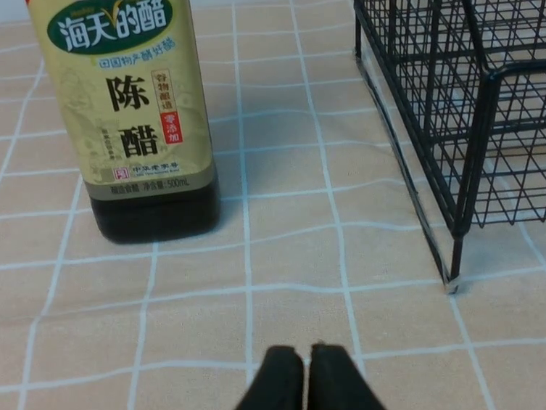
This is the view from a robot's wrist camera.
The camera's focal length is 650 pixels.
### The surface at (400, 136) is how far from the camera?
15.6 inches

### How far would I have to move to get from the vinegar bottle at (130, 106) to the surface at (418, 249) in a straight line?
6.0 inches

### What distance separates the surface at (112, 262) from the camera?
12.8 inches

